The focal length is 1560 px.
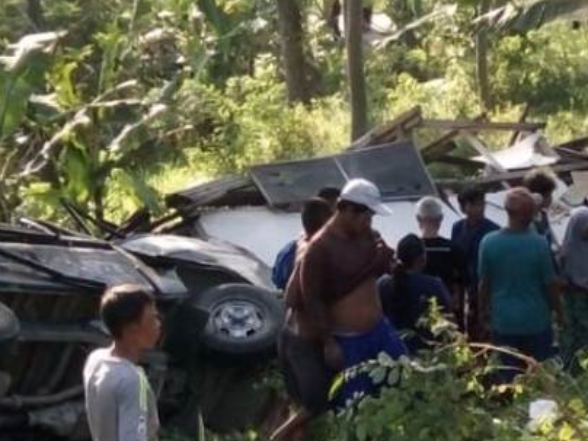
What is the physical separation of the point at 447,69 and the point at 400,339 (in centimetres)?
1368

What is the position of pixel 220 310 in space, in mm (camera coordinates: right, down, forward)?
(-395, 489, 8484)

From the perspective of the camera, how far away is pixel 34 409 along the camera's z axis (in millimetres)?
7406

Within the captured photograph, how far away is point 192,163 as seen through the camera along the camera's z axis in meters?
18.2

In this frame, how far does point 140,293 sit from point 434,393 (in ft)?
6.87

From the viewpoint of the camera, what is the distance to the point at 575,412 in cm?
631

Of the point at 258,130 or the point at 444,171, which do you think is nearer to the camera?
the point at 444,171

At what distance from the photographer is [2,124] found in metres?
10.8

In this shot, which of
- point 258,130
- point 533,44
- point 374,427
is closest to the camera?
point 374,427

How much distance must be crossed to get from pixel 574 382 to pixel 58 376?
2.69 meters

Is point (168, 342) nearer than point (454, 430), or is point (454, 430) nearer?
point (454, 430)

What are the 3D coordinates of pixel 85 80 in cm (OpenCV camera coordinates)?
(-214, -143, 1652)

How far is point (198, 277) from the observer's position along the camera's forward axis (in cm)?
898

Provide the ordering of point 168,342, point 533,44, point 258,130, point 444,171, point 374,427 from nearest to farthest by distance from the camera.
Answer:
1. point 374,427
2. point 168,342
3. point 444,171
4. point 258,130
5. point 533,44

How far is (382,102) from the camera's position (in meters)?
20.1

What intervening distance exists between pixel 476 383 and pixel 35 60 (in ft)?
17.3

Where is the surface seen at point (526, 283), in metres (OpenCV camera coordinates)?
(1.27, 0.34, 8.44)

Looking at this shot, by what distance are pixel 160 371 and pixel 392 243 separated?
9.70 feet

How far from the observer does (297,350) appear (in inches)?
297

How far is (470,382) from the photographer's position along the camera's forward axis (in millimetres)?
6760

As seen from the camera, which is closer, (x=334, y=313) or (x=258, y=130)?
(x=334, y=313)

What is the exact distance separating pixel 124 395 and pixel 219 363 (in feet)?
11.3

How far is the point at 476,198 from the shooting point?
920cm
